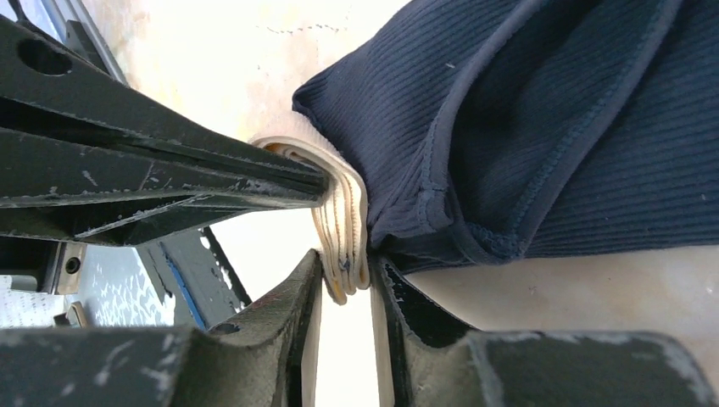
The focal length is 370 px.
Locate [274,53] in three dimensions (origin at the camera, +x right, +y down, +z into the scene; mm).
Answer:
(-41, -73, 176)

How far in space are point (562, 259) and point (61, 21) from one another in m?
0.514

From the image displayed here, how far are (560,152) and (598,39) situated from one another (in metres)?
0.027

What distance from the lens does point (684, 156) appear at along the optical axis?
0.261 ft

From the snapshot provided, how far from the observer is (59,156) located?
3.24 inches

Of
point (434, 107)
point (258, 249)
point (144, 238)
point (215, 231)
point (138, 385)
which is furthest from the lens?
point (215, 231)

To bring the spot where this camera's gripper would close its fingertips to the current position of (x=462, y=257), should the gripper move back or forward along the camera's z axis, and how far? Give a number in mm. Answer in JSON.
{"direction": "back", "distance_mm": 38}

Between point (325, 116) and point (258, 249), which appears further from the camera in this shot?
point (258, 249)

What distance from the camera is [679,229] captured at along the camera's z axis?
0.269ft

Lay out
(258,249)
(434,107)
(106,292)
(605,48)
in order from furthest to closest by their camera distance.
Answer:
(106,292)
(258,249)
(434,107)
(605,48)

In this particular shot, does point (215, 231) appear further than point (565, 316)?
Yes

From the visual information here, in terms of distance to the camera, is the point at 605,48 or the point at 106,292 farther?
the point at 106,292

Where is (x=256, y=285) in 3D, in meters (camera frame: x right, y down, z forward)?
(-0.063, 0.048, 0.222)

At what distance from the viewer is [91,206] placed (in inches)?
4.52

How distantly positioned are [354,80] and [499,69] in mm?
51

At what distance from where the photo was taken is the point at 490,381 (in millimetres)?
34

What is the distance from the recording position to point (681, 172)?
3.16 inches

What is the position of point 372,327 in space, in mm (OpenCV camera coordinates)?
(6, 54, 163)

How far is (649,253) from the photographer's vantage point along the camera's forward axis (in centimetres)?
9.2

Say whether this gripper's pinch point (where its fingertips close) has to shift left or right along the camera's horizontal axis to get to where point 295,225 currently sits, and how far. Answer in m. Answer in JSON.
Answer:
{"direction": "left", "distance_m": 0.029}

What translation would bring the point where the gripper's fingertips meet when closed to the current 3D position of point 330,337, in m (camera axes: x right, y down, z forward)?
(-0.011, 0.045, 0.034)

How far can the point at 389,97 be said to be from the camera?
0.374ft

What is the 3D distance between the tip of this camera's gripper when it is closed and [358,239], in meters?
0.021

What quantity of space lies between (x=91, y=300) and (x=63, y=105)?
0.539m

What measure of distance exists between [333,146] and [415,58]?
0.042 m

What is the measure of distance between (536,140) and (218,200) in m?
0.099

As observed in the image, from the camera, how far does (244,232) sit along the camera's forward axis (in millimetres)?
221
